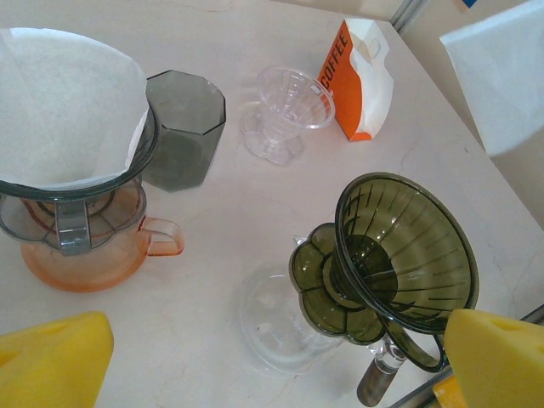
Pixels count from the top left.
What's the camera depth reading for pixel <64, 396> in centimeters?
7.5 cm
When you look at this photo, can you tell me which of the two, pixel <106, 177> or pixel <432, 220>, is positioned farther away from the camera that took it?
pixel <432, 220>
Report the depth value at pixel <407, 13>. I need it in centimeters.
85.0 cm
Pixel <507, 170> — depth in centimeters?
72.6 cm
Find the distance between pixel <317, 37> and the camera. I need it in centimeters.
66.7 cm
